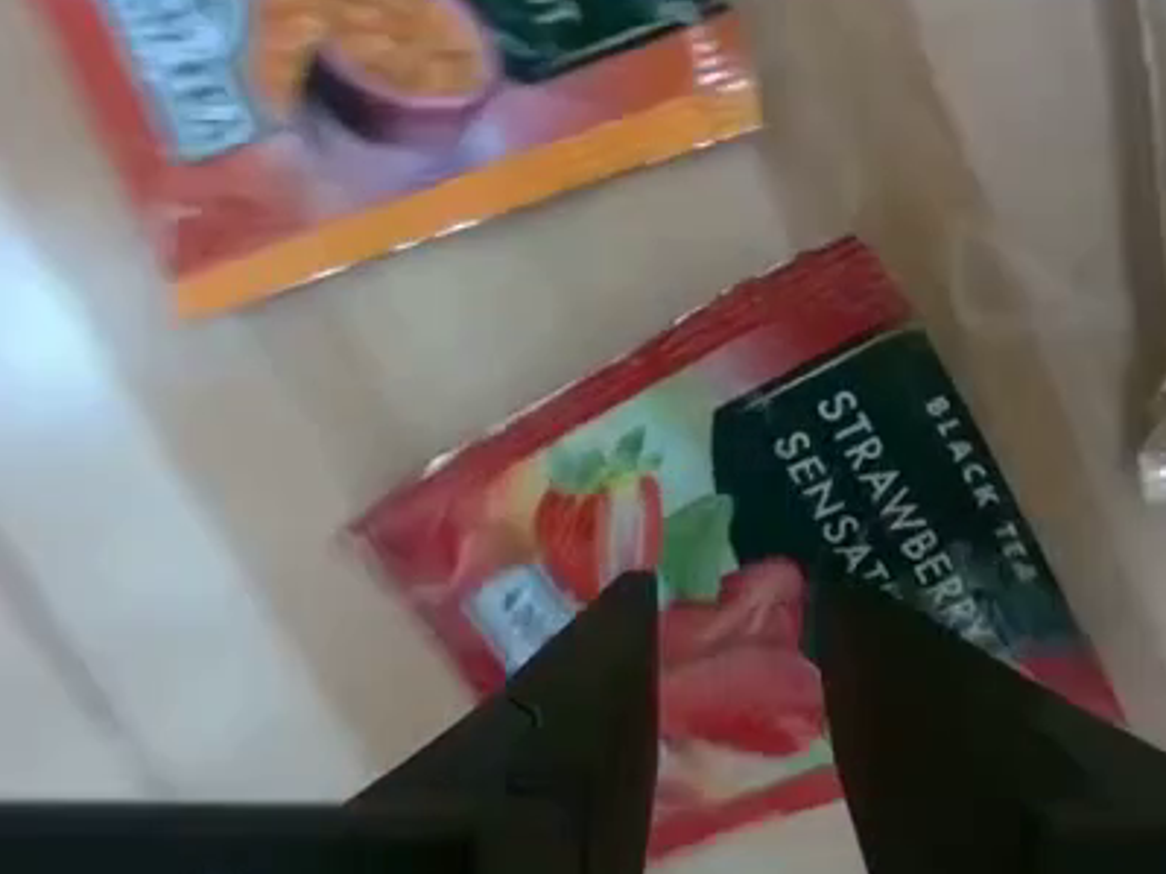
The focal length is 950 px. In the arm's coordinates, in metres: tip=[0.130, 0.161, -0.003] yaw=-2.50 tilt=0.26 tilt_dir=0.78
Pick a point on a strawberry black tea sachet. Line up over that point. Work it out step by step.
Strawberry black tea sachet: at (767, 454)
Spot straight below the gripper: (738, 603)
Error right in the image ≈ 0.002 m
Error up in the image ≈ 0.017 m
Image right, in the arm's axes = (cos(yaw), sin(yaw)) = (cos(-2.50), sin(-2.50)) = (-0.801, -0.598)
Image up, in the arm's axes = (-sin(yaw), cos(yaw)) = (0.598, -0.801)
Move = error right * image right + error up * image up = 0.002 * (-0.801, -0.598) + 0.017 * (0.598, -0.801) = (0.009, -0.015) m
Target = tip + move = (0.130, 0.161) + (0.009, -0.015) = (0.139, 0.146) m
Distance to move = sqrt(0.009^2 + (-0.015)^2) = 0.017 m
Lined up before the move (within 0.02 m)? 0.017 < 0.02, so yes
